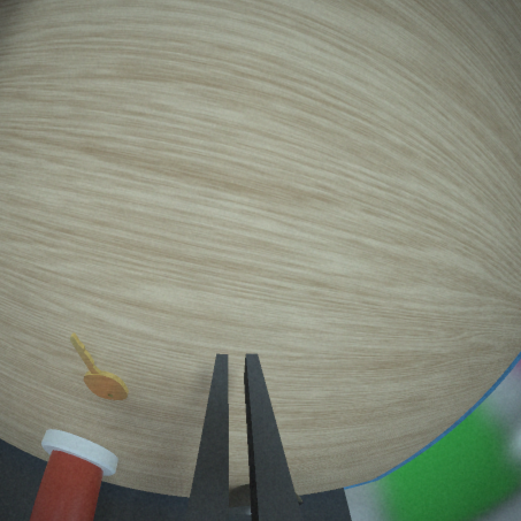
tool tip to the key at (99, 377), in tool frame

left: 8cm, down: 4cm, forward: 1cm

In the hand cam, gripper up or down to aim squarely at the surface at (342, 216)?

up

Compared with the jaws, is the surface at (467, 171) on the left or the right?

right

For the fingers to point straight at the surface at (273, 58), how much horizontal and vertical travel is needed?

right: 1cm, up: 12cm

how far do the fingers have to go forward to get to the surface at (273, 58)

1cm

